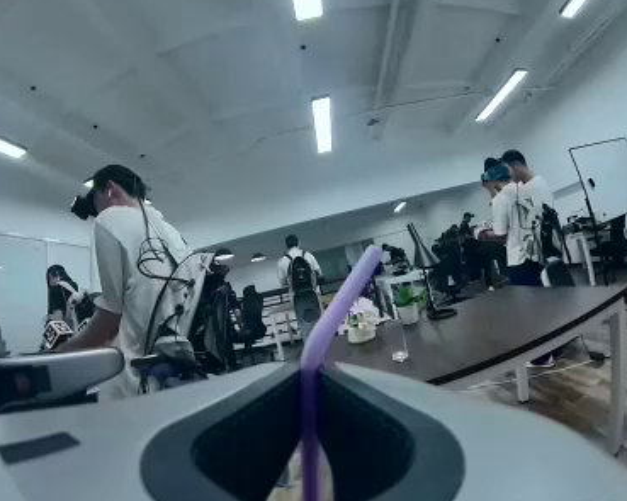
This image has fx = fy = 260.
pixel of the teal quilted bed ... not found
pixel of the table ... (522, 325)
